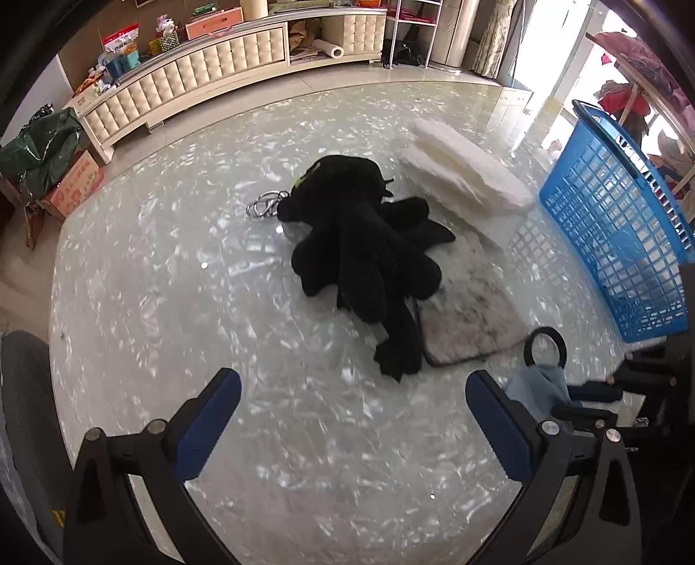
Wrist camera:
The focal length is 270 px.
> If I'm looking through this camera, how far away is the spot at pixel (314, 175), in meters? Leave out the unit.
0.159
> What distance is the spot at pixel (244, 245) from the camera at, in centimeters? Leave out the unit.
19.5
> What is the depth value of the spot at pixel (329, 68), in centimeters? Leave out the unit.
112.2
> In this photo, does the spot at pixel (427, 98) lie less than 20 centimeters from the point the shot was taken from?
nope
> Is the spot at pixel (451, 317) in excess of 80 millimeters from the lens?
yep
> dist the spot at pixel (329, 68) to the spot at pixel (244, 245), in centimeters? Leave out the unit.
154.5
